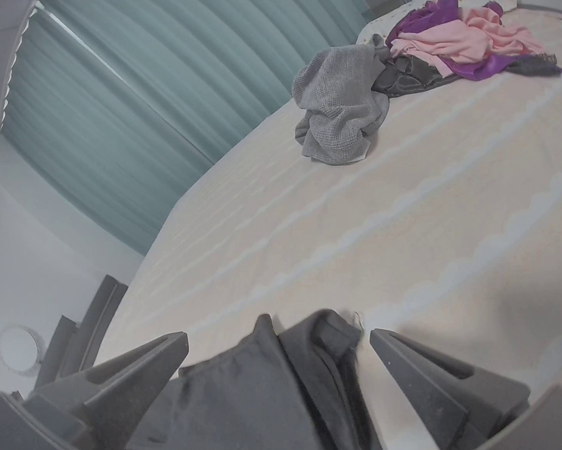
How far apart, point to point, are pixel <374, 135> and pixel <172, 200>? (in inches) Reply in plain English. Pixel <374, 135> and pixel <172, 200> are 74.9 in apart.
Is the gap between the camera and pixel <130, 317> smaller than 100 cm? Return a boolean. true
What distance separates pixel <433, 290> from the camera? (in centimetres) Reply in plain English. Pixel <433, 290> lies at roughly 10.6 cm from the camera.
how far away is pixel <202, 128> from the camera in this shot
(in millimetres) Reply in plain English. Pixel <202, 128> sits 1366 mm from the camera.
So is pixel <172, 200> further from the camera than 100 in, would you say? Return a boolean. false
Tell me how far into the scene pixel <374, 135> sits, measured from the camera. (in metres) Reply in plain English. Pixel <374, 135> is at a depth of 0.256 m.
